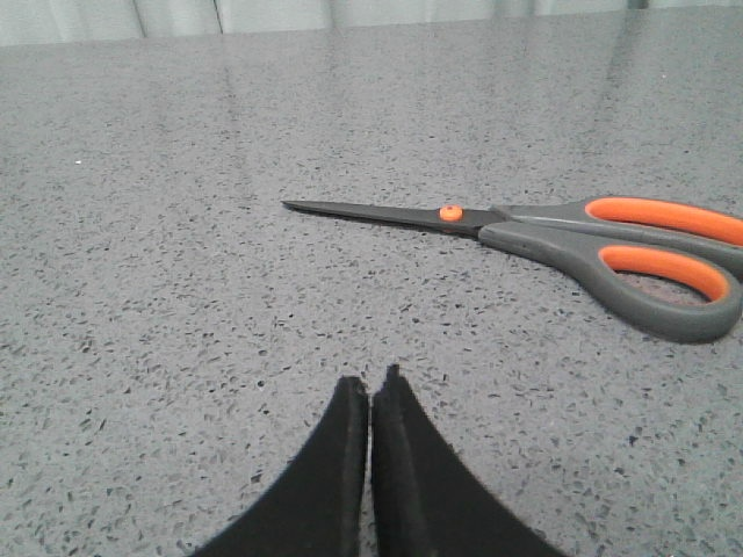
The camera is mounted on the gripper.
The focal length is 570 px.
Measure how far the scissors located at x=557, y=232 is from the gripper's fingertips.
1. 14.3 centimetres
2. 20.7 centimetres
3. 29.9 centimetres
Answer:
1.
